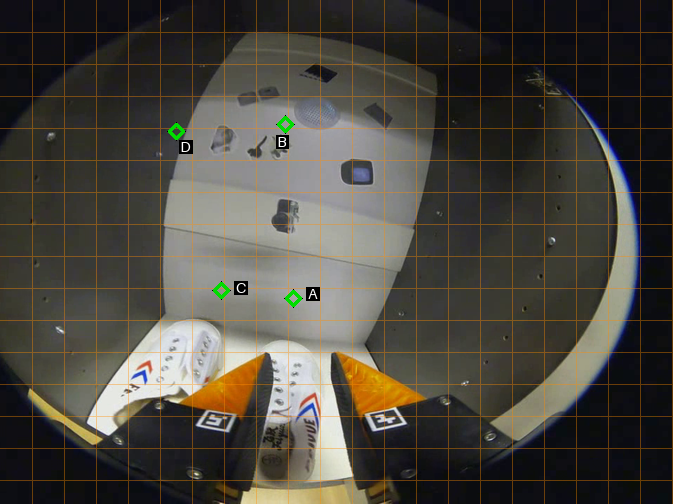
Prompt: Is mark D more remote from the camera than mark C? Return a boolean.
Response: False

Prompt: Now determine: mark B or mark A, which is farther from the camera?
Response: Between mark B and mark A, the object deeper in the scene is mark A.

